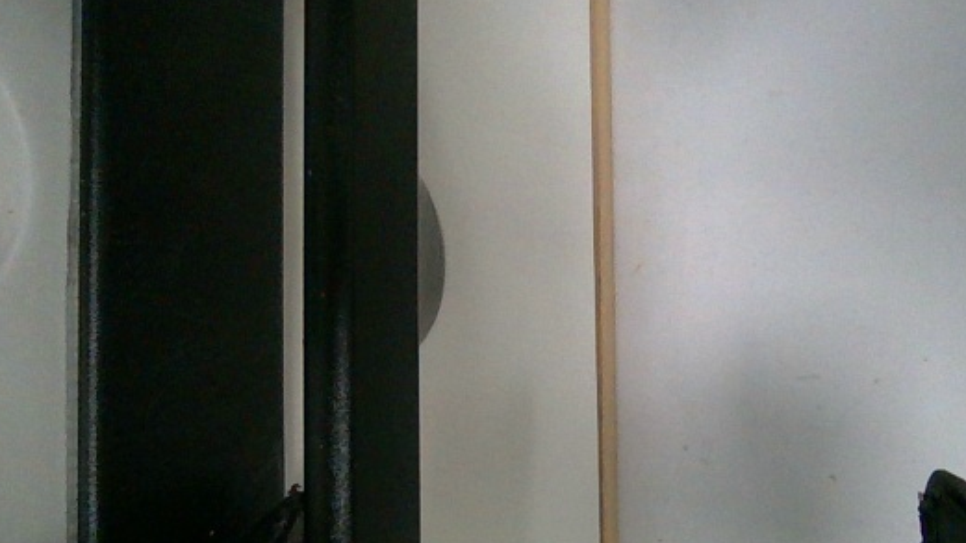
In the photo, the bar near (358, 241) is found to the left of the gripper.
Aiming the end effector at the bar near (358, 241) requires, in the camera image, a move up.
